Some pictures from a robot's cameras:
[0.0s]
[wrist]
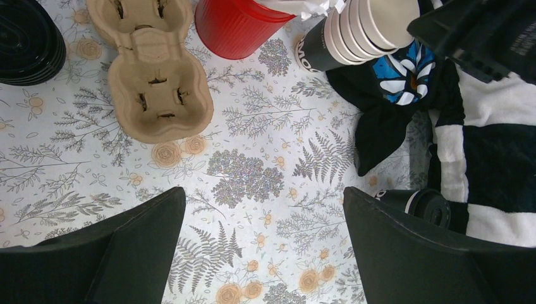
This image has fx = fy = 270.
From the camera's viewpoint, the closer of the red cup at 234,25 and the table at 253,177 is the red cup.
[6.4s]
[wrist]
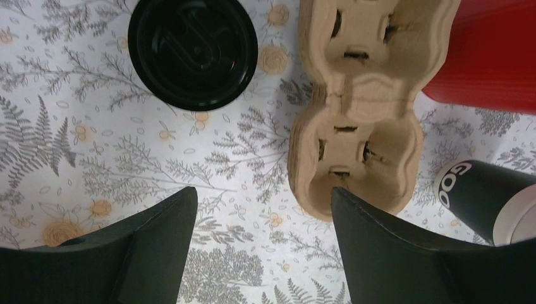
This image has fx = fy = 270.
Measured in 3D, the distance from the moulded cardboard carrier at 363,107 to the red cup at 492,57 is 9cm.
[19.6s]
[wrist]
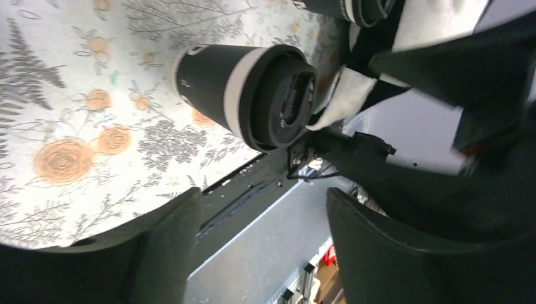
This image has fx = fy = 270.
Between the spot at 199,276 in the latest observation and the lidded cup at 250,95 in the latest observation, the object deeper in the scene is the spot at 199,276 in the latest observation.
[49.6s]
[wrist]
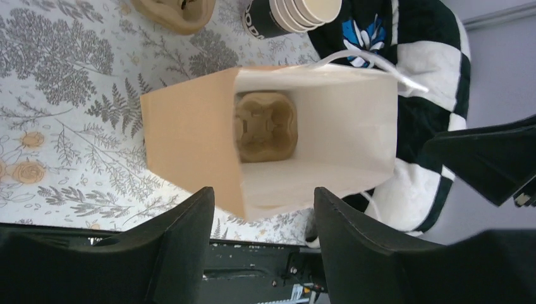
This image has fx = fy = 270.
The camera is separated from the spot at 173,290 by 8cm.
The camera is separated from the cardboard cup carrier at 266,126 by 44cm.
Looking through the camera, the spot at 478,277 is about 4cm away.
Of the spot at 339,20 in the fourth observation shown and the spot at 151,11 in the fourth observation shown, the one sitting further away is the spot at 339,20 in the fourth observation shown.
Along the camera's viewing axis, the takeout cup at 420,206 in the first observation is 43cm out.
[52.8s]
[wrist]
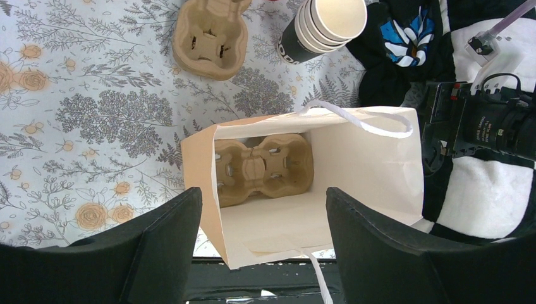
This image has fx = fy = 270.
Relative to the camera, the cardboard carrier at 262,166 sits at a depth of 45cm.
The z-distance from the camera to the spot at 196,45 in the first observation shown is 39cm.
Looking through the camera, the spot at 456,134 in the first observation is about 48cm away.
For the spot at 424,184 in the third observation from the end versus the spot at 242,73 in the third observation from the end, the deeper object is the spot at 242,73 in the third observation from the end.
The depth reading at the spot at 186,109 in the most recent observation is 45cm.
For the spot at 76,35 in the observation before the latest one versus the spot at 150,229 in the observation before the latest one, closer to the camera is the spot at 150,229 in the observation before the latest one.
